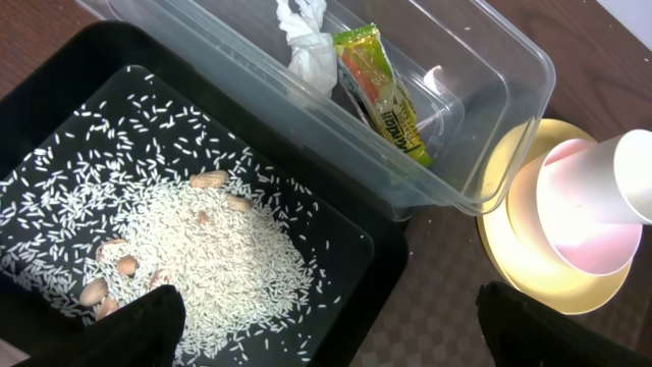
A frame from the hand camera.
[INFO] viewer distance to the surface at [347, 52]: 10.7 in
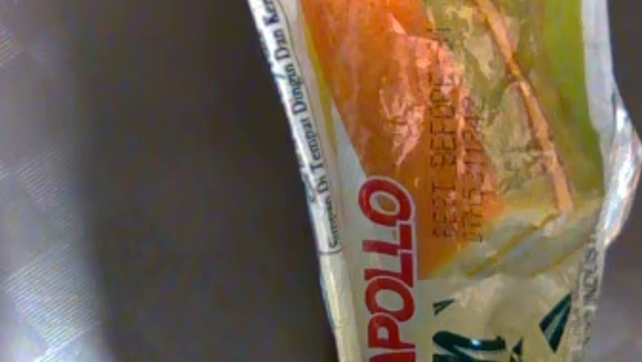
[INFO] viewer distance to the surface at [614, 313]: 3.7 in
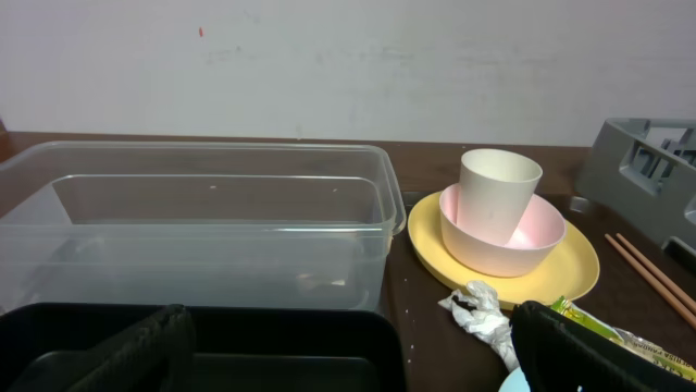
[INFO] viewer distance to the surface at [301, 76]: 21.1 in
